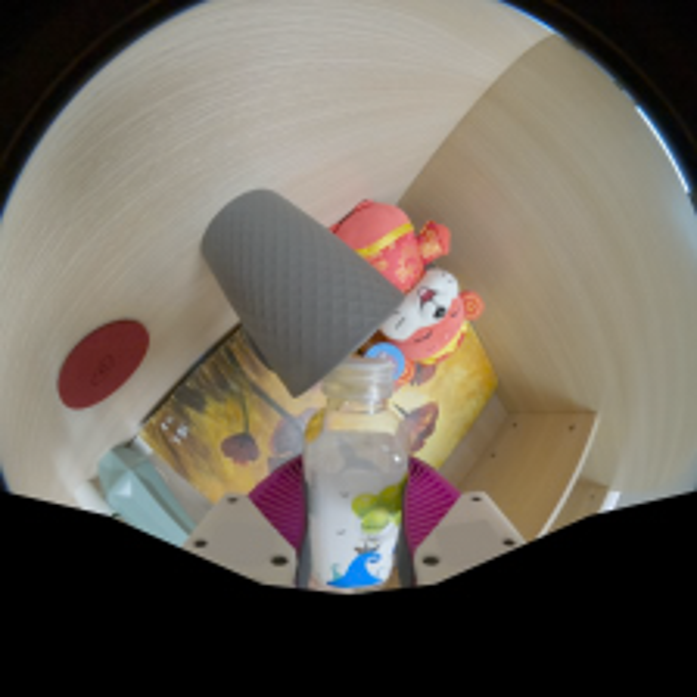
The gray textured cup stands 10.0 centimetres high.
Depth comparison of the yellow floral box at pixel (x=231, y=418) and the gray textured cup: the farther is the yellow floral box.
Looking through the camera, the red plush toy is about 28.9 centimetres away.
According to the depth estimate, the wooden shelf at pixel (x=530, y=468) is 37.4 centimetres from the camera.
